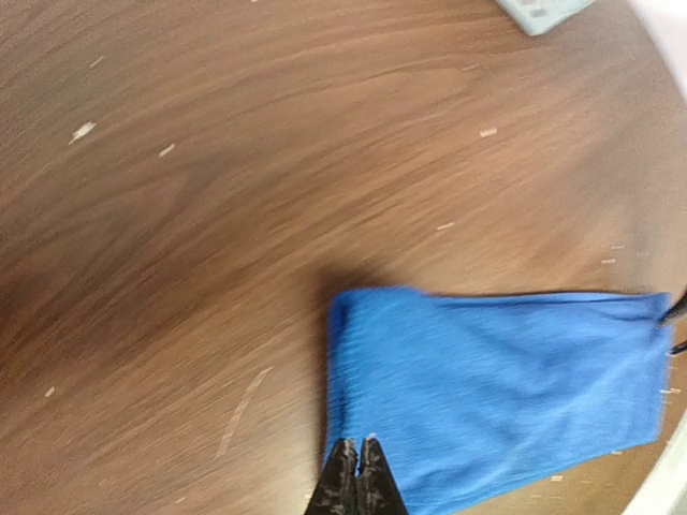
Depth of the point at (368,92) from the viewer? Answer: 20 cm
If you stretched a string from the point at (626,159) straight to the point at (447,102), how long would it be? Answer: 22 cm
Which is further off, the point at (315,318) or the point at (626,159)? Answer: the point at (626,159)
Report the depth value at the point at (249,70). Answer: 18 cm
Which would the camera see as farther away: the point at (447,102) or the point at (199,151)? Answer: the point at (447,102)
